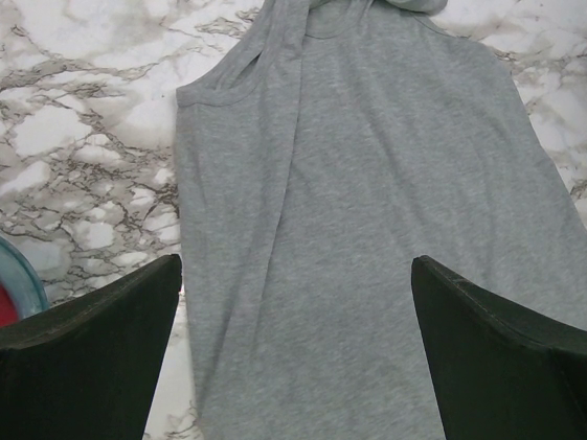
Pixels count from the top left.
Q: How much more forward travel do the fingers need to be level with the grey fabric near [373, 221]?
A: 0.153 metres.
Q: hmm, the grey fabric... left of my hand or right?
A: Right.
